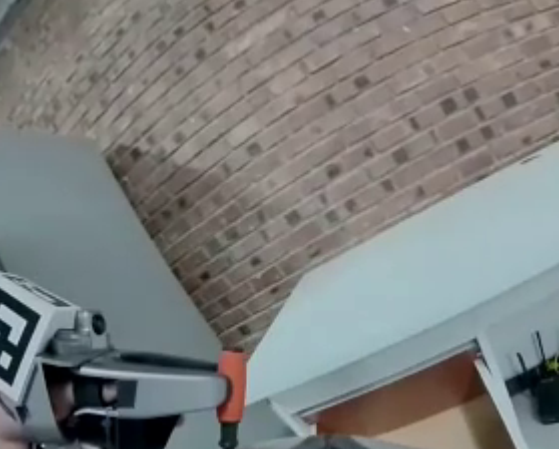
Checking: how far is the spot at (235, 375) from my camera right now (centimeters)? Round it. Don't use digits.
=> Twenty-one centimetres.
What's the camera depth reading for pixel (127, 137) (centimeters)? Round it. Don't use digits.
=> One hundred three centimetres.
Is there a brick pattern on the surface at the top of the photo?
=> Yes, the surface there is covered in a brick pattern.
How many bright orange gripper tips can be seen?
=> Just one
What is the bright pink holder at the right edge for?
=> The holder there is black, not pink.
